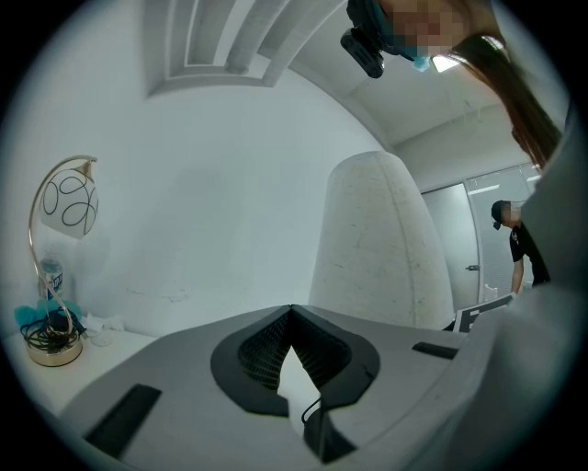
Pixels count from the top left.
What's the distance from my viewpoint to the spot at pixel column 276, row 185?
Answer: 0.513 m
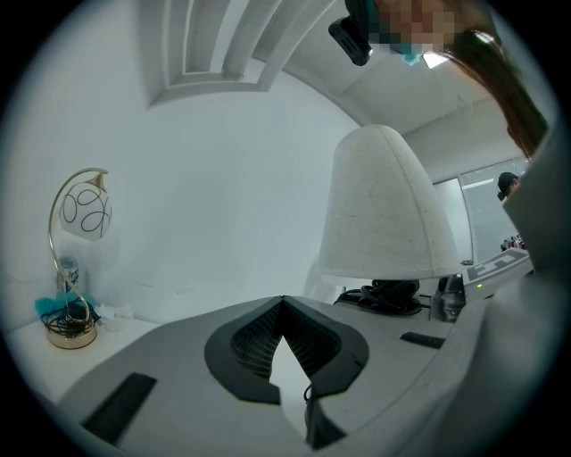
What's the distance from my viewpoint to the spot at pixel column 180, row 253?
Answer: 0.364 m
